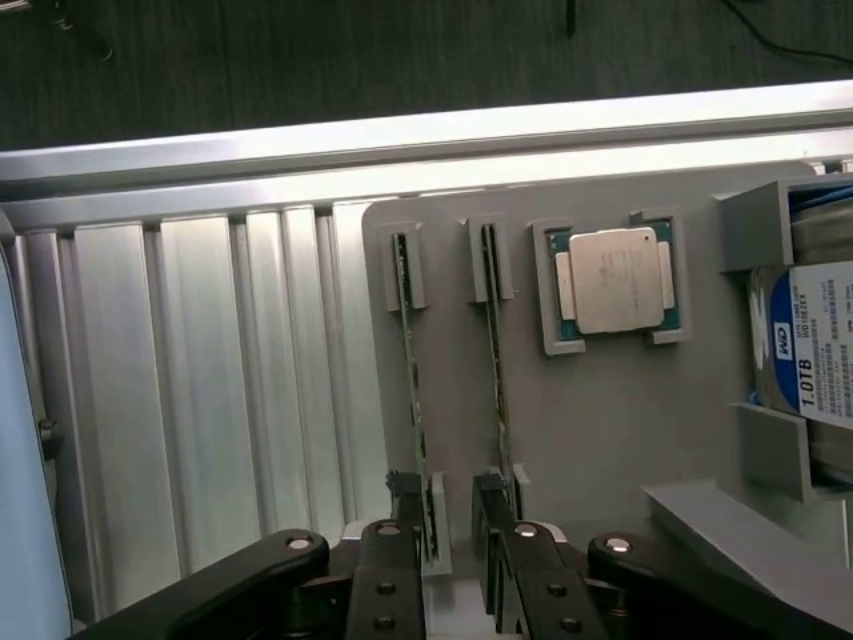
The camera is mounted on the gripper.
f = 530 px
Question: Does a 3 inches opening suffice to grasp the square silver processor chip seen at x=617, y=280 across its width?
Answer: Yep.

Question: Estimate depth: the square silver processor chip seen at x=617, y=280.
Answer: About 0.222 metres.

